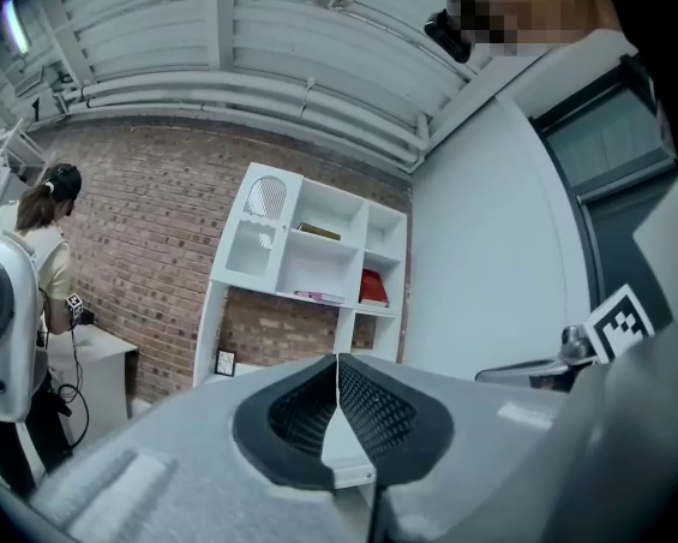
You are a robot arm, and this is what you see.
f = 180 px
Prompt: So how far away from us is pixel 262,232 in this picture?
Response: approximately 82.3 centimeters

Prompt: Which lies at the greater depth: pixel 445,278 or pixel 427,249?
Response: pixel 427,249

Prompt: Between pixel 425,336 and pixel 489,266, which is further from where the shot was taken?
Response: pixel 425,336

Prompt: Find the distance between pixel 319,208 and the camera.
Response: approximately 120.2 centimeters

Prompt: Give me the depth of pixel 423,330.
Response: approximately 121.7 centimeters

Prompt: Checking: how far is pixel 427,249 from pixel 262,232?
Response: approximately 118.4 centimeters

